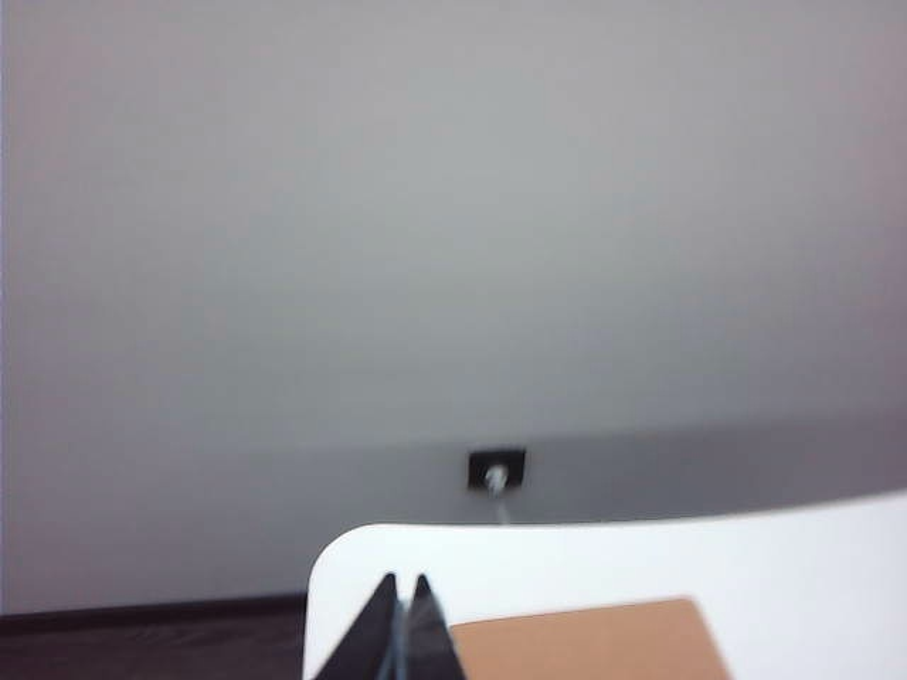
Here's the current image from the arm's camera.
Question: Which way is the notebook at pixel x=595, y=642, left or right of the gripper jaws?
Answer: right

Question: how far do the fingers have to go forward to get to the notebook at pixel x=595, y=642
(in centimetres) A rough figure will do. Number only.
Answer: 23

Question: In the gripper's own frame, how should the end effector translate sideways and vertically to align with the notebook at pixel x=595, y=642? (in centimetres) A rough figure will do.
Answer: right by 10, down by 32

